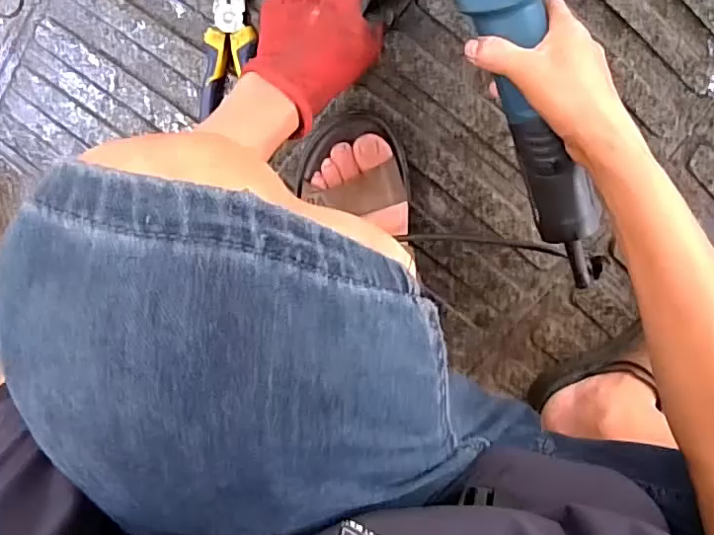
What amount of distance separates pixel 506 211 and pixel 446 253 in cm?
7.2

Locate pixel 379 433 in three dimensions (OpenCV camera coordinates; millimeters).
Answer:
(8, 54, 193)

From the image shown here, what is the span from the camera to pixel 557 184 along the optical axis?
0.433m

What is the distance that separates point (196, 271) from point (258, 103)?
28.4 cm

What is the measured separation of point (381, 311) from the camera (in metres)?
0.186

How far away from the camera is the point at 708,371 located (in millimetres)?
305

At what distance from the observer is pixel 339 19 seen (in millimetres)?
411

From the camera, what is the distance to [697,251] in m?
0.322

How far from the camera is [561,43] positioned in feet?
1.258

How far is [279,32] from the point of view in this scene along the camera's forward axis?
16.67 inches

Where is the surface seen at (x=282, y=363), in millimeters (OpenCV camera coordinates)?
(-18, 23, 145)

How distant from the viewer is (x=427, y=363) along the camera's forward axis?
0.689 ft

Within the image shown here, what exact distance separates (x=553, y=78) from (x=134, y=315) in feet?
1.084

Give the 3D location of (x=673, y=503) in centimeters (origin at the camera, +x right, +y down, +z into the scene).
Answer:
(21.8, 15.8, 35.1)

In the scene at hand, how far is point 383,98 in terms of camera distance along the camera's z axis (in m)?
0.541
